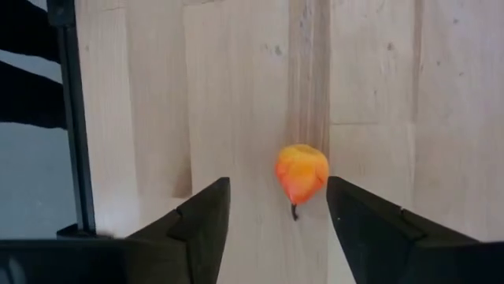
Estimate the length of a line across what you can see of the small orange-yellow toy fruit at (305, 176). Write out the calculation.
True size ≈ 2.7 cm
Opposite edges: (283, 186), (327, 168)
Apparent size = sqrt((327 - 283)^2 + (186 - 168)^2) = 48 px
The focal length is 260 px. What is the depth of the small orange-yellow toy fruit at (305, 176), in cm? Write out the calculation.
Depth = focal length * true size / apparent size = 260 * 2.7 / 48 = 14.6 cm
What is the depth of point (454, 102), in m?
0.137
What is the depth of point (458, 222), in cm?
14.3
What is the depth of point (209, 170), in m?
0.182
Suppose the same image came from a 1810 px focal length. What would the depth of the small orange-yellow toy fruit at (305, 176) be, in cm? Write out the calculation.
Depth = focal length * true size / apparent size = 1810 * 2.7 / 48 = 101.8 cm
